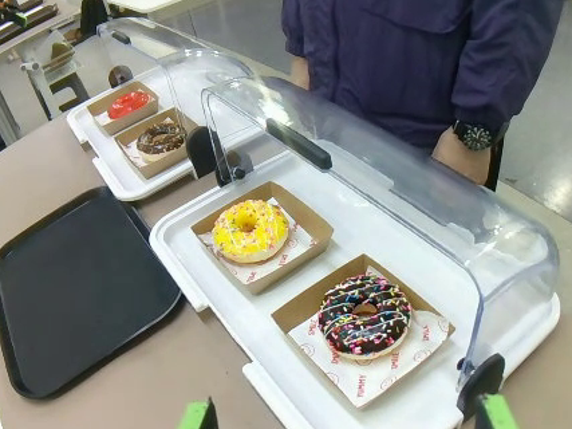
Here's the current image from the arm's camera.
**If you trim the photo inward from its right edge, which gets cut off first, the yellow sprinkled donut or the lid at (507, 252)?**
the lid

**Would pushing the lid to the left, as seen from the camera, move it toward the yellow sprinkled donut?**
yes

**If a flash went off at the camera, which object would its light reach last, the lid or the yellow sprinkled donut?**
the yellow sprinkled donut

